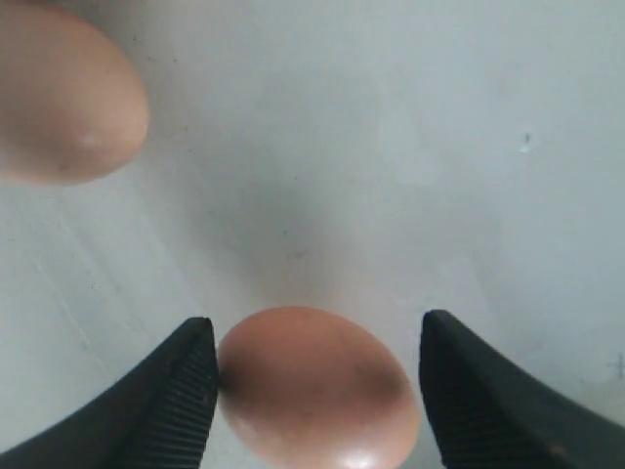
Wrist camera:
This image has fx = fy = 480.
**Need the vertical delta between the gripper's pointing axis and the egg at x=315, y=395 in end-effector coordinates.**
down 0.4 centimeters

